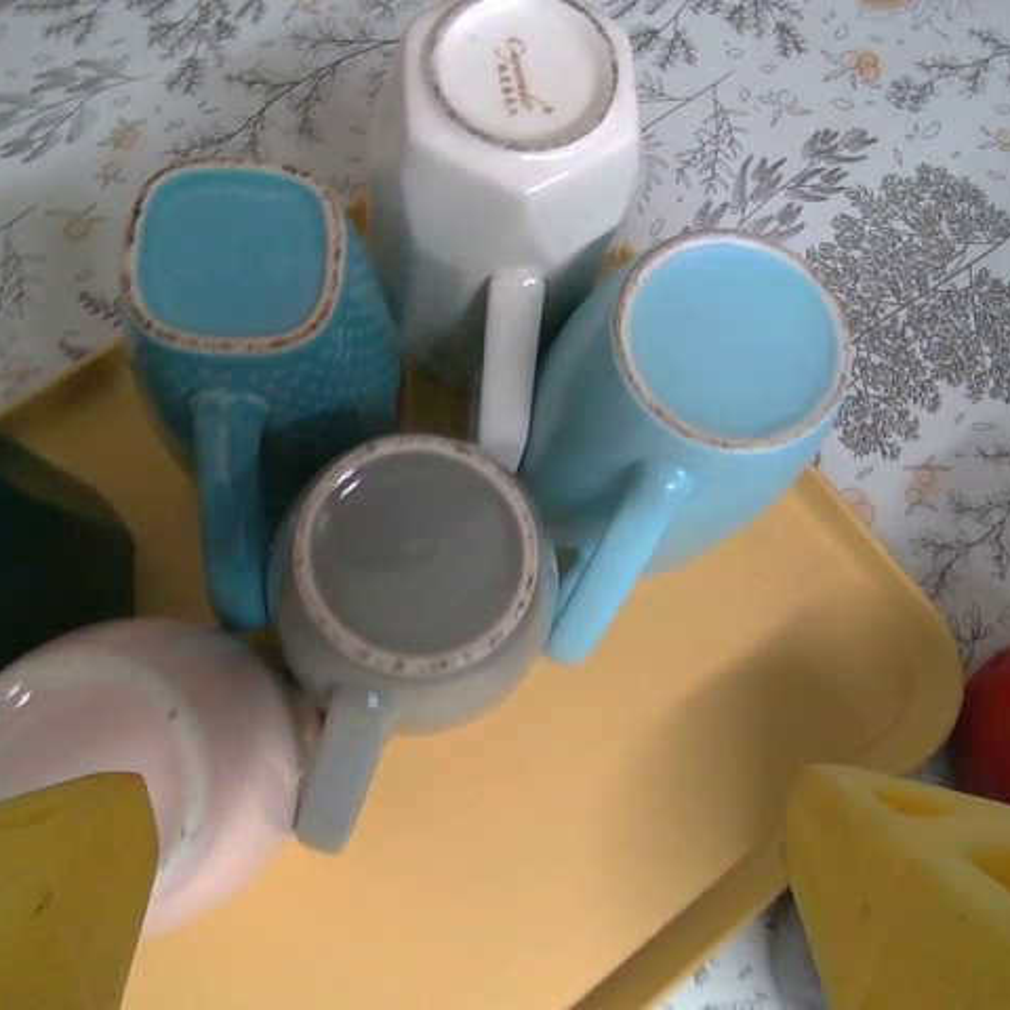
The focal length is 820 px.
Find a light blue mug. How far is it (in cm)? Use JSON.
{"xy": [691, 384], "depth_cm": 18.8}
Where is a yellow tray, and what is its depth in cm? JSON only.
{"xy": [556, 853], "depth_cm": 25.8}
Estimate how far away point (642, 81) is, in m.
0.33
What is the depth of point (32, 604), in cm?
20.5
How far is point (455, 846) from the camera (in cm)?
25.6
